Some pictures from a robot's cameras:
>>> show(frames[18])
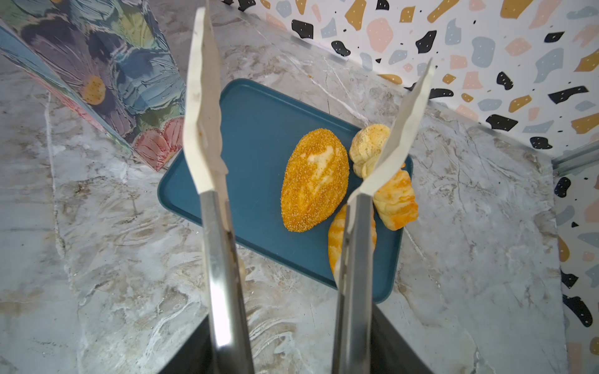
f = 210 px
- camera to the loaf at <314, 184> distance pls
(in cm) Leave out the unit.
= 29.7
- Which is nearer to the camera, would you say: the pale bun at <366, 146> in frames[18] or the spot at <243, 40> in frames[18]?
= pale bun at <366, 146> in frames[18]
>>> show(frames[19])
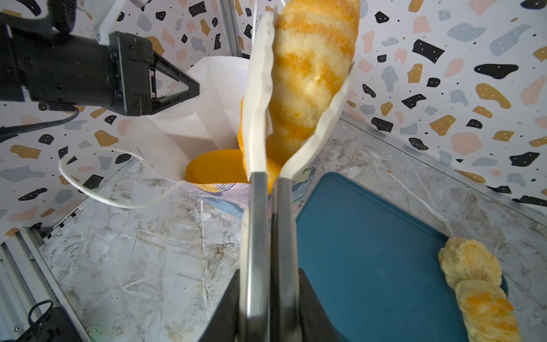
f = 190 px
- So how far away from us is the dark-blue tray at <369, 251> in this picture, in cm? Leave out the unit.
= 39.2
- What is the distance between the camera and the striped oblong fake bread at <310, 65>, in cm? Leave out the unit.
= 11.0
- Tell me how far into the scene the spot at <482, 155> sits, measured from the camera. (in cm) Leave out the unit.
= 43.5
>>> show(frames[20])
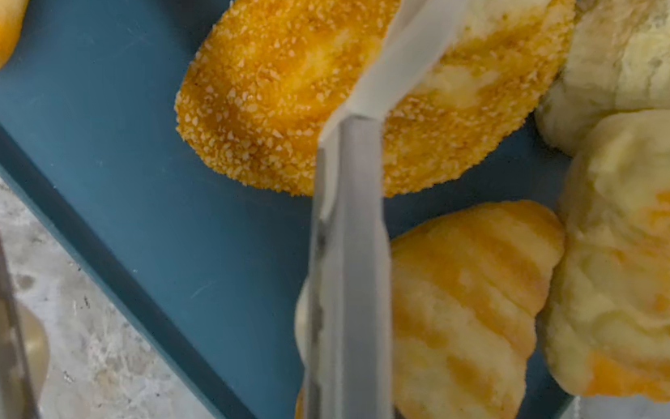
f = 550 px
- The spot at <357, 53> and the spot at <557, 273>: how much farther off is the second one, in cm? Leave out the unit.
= 8.4
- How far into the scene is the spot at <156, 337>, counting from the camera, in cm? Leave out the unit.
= 19.9
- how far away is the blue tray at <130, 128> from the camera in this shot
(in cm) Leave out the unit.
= 19.0
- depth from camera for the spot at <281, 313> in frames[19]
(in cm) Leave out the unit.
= 6.0
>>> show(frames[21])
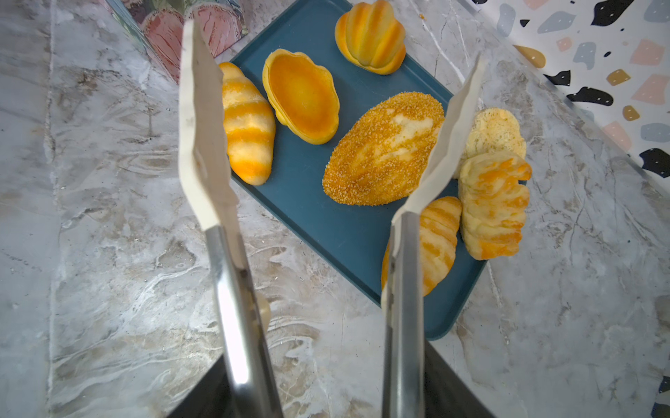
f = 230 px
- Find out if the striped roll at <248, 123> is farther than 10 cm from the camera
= yes
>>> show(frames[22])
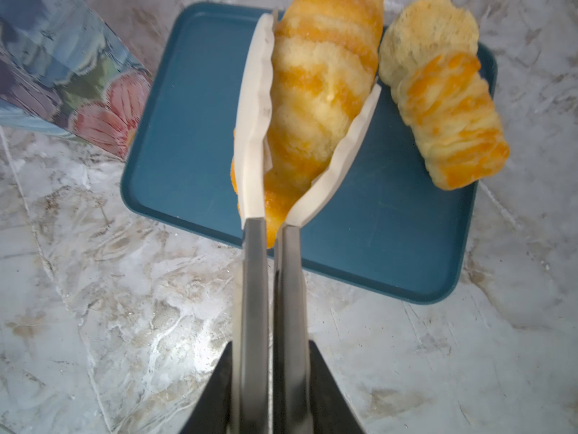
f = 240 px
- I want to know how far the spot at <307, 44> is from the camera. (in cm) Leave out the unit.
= 11.9
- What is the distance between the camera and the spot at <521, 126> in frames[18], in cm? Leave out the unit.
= 46.9
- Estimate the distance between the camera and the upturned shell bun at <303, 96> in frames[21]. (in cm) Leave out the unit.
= 24.0
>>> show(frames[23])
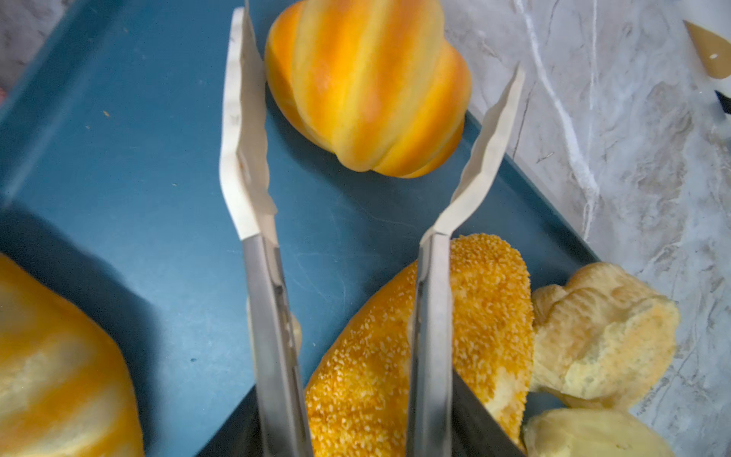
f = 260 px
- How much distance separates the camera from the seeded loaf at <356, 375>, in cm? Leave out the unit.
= 11.7
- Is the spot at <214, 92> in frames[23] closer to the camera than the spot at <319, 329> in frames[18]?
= yes
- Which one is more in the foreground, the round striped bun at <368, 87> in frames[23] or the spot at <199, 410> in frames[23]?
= round striped bun at <368, 87> in frames[23]
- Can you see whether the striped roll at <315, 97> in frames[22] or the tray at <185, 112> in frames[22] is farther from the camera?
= tray
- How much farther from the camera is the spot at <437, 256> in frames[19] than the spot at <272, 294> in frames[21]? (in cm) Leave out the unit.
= 13.0
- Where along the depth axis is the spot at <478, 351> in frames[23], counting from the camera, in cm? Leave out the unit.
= 11.2
